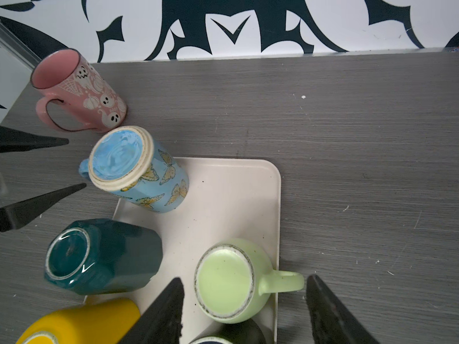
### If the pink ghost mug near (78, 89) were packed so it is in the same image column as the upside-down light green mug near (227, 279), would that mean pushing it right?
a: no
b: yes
b

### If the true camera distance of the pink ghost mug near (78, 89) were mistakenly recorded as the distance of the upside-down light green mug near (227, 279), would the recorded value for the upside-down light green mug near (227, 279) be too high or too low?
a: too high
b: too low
a

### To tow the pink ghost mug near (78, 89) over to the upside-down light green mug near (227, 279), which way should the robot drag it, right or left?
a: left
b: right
b

